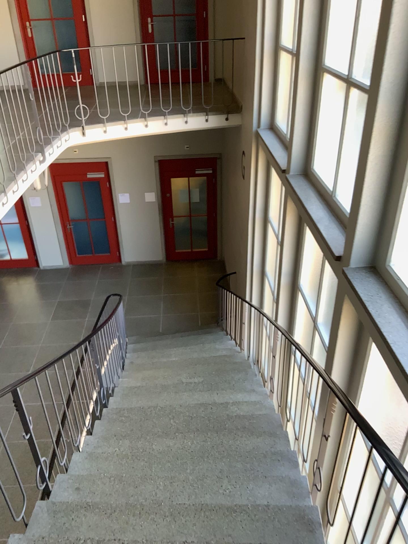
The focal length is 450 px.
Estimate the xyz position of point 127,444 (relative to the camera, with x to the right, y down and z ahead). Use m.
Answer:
(-0.58, 1.37, 3.50)

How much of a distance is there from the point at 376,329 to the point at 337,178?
1.43 meters

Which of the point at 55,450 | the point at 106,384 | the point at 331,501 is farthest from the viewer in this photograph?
the point at 106,384

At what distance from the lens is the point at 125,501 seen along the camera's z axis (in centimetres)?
270

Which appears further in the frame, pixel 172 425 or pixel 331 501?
pixel 172 425

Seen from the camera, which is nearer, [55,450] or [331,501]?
[331,501]

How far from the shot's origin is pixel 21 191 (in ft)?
14.5

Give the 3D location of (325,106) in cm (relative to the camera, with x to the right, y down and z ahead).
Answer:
(98, -128, 364)

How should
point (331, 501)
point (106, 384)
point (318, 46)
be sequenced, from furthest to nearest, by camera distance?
1. point (106, 384)
2. point (318, 46)
3. point (331, 501)

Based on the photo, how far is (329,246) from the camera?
10.0 feet

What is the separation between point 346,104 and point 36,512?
321 centimetres

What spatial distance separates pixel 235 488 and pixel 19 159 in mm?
3412

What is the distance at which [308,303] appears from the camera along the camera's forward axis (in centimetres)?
425

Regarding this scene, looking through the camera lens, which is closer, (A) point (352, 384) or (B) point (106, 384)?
(A) point (352, 384)

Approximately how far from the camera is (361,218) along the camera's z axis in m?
2.60

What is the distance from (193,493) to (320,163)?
104 inches

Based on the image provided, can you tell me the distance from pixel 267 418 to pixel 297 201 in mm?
1905

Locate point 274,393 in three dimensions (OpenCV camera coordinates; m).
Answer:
(0.66, 1.18, 4.23)

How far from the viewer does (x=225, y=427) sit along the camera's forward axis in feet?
12.4

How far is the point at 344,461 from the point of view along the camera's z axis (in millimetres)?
2184

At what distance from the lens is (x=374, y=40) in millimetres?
2393

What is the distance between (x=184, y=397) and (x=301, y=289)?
157 centimetres

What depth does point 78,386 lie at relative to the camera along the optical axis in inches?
138
